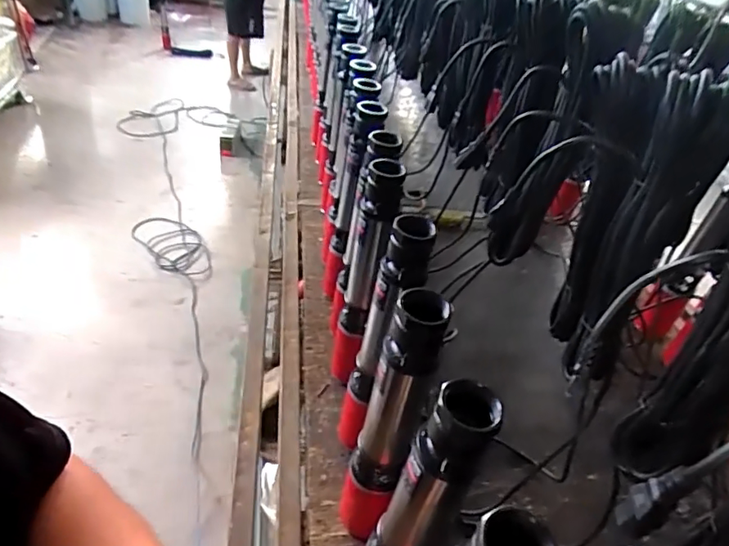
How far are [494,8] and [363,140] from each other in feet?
1.02

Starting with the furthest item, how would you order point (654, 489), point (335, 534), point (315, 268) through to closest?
1. point (315, 268)
2. point (335, 534)
3. point (654, 489)

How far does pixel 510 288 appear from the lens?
1274 millimetres

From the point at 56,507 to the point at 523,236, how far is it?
62.1cm

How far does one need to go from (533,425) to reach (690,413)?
577 mm

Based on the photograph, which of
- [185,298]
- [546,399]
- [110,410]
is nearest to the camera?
[546,399]

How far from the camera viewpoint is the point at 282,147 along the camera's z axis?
2.88 m

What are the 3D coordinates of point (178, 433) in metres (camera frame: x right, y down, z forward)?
(-0.623, 0.539, 1.750)

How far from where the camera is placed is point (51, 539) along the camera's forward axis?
33.1 centimetres

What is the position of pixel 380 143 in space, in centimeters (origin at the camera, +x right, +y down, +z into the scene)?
(2.6, -20.8, 83.9)

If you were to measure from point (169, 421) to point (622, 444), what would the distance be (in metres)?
1.58

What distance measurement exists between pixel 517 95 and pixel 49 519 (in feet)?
2.27

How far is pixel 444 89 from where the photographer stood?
45.67 inches

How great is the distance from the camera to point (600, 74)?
51.8 cm

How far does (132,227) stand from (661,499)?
259.4 cm

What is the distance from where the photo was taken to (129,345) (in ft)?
6.71

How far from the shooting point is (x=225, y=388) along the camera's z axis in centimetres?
187.1

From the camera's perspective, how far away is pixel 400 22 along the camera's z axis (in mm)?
1189

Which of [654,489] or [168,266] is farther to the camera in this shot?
[168,266]

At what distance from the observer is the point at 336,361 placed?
3.321 feet

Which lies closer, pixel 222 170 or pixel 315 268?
pixel 315 268

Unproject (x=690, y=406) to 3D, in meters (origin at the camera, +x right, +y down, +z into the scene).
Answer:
(0.283, 0.116, 0.455)
